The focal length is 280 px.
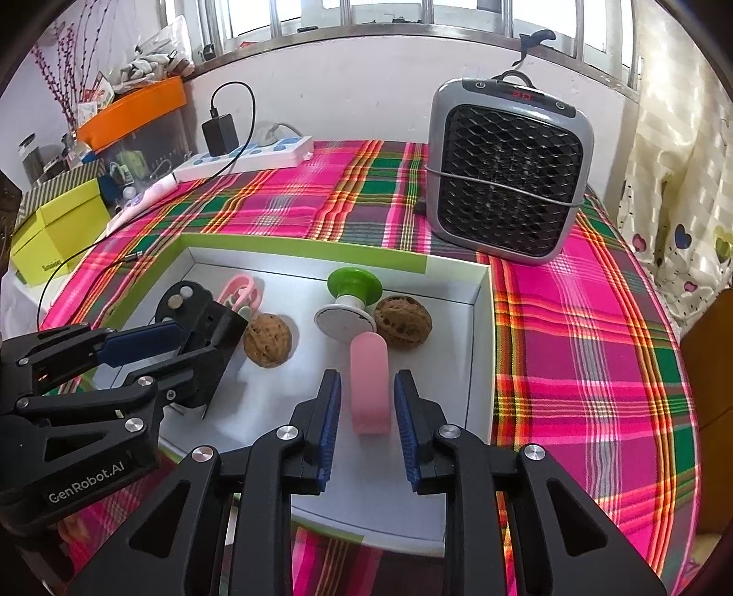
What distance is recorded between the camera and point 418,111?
15.82 inches

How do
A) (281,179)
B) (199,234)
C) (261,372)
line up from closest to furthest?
1. (261,372)
2. (199,234)
3. (281,179)

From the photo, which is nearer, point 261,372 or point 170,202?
point 261,372

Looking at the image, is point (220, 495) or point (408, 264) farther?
point (408, 264)

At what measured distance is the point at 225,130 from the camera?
343 mm

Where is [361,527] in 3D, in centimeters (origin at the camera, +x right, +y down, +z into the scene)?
(-0.1, 9.9, 9.9)

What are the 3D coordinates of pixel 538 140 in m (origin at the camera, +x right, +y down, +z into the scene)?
(0.106, -0.101, 0.124)

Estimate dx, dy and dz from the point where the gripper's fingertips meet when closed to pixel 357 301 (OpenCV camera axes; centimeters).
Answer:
(-0.5, -4.0, 2.0)

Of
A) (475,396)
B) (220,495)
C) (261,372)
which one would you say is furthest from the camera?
(261,372)

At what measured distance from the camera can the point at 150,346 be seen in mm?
124

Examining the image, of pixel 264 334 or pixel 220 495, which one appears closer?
pixel 220 495

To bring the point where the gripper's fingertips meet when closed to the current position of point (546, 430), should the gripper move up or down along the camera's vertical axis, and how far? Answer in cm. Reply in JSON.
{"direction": "down", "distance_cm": 3.0}

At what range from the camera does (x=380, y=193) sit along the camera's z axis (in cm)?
28.0

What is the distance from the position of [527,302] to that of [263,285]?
0.19 meters

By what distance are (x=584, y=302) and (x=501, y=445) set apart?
0.14m

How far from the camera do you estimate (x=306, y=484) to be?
65mm

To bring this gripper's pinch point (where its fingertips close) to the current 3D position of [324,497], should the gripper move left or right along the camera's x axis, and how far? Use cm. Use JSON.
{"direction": "left", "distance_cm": 2.0}

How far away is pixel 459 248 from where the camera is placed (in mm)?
211

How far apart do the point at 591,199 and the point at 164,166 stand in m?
0.79

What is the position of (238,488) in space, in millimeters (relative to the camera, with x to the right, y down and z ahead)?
(-35, 51, 61)

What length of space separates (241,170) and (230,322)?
1.074 feet

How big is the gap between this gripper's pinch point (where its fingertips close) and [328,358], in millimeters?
36

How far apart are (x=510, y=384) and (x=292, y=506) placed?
5.13 inches

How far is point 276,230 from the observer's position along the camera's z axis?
0.802ft

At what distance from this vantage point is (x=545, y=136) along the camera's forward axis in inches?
4.73

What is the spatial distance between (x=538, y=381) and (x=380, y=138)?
48.2 centimetres

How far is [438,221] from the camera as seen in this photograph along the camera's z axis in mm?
197
